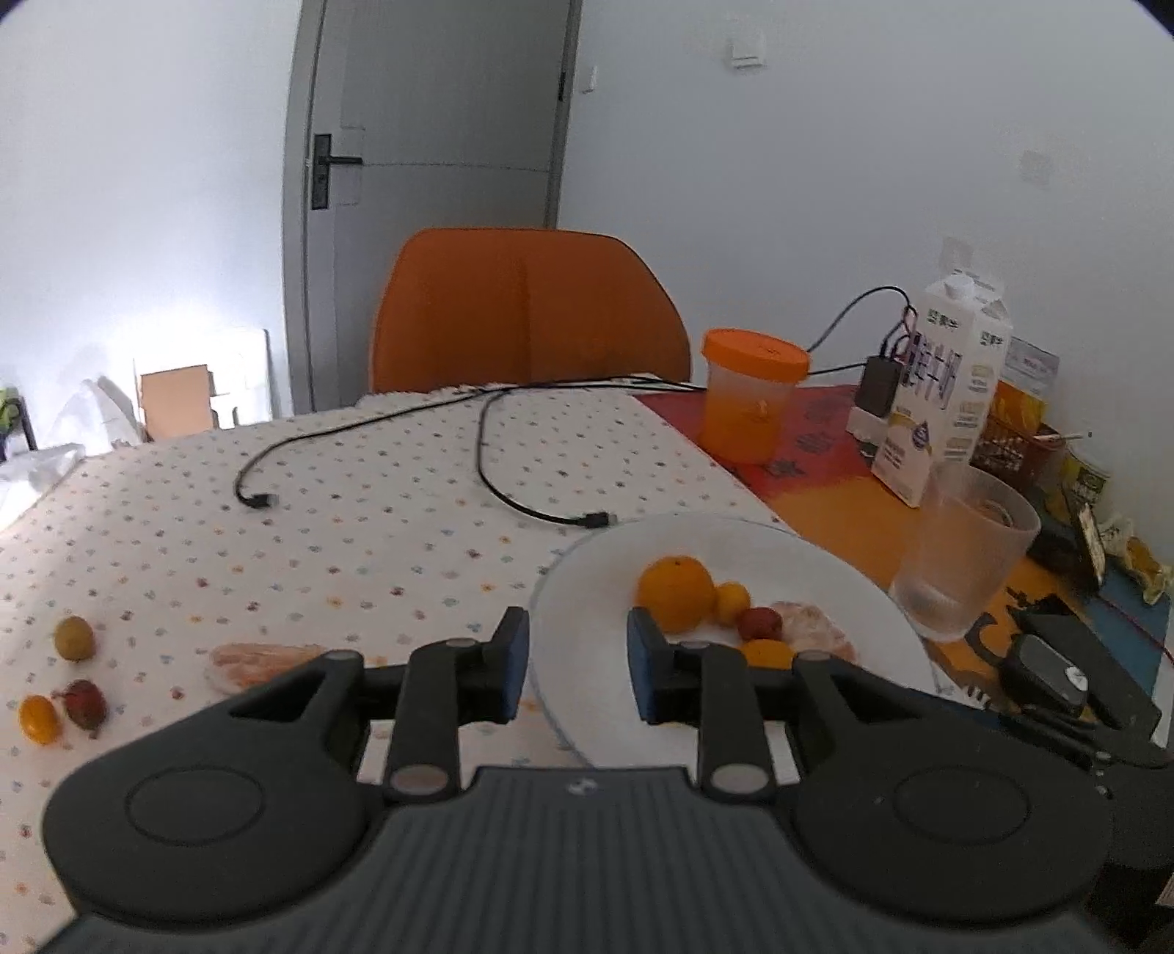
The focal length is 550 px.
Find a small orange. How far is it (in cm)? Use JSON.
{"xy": [674, 588], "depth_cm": 27.8}
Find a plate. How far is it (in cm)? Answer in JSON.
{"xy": [580, 604], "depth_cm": 27.4}
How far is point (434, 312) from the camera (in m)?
0.69
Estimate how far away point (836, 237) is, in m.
0.83
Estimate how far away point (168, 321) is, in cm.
124.6
